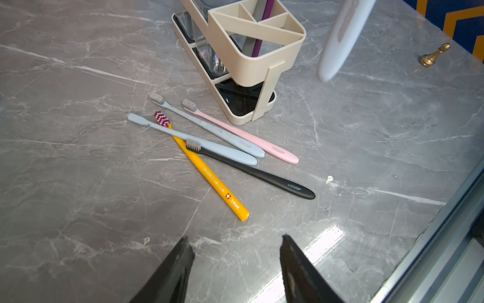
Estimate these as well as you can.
the yellow toothbrush at pixel (217,184) axial distance ahead of gripper	111 mm.
side shift to align with the yellow toothbrush at pixel (217,184)	Left 25 mm.
